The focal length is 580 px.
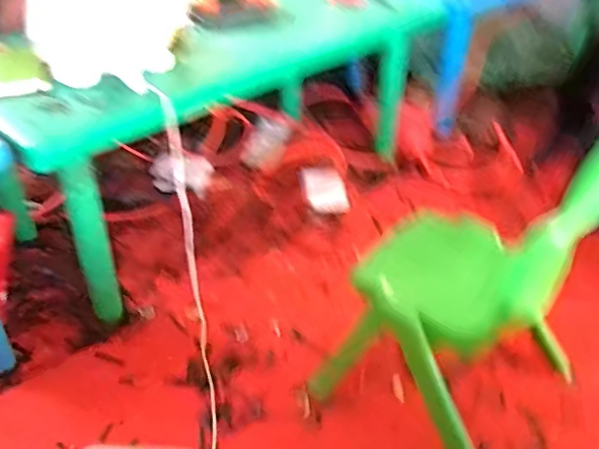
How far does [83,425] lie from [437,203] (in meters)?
1.15

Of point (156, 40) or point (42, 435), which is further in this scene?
point (156, 40)

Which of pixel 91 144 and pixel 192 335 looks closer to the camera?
pixel 91 144

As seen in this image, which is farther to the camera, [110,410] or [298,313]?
[298,313]

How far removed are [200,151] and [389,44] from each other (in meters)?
0.69

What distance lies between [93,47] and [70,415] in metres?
0.75

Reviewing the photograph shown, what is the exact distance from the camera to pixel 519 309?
859mm

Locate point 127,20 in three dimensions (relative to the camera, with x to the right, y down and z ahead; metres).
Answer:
(-0.357, -0.420, 1.217)

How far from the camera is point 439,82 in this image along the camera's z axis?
6.763 ft

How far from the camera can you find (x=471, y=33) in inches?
77.45

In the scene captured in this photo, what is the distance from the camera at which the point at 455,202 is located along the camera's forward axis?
1758 millimetres

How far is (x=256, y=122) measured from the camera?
7.040 ft

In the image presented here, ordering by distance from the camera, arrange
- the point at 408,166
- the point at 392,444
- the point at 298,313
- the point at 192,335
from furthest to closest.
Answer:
the point at 408,166, the point at 298,313, the point at 192,335, the point at 392,444

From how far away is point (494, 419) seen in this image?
3.696 ft

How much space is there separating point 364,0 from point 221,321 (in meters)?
1.05

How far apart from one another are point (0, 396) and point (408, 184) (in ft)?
4.14

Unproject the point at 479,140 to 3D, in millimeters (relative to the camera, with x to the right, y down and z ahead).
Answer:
(644, -299, 2122)

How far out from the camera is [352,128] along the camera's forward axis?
2.41m

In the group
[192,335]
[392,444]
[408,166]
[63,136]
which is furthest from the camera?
[408,166]

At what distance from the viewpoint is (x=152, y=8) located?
4.021 ft

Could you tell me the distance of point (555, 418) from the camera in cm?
111.2

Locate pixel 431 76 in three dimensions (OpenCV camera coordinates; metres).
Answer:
(0.452, -0.508, 2.049)

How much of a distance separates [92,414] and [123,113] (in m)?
0.59
